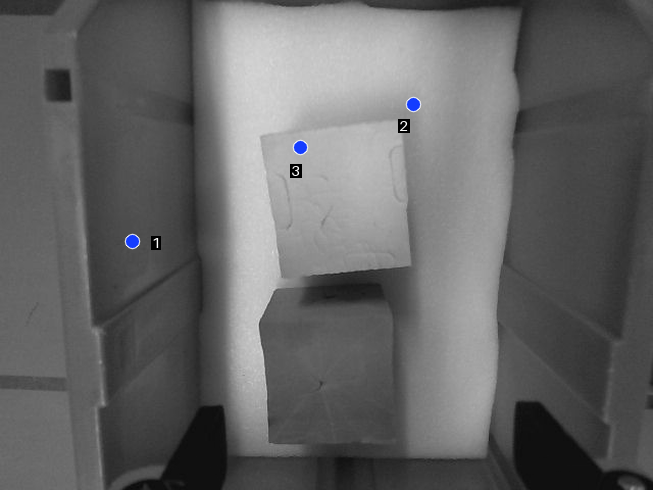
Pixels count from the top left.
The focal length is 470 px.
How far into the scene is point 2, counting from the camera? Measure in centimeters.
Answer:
25
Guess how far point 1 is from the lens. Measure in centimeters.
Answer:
19
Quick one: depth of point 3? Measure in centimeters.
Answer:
20
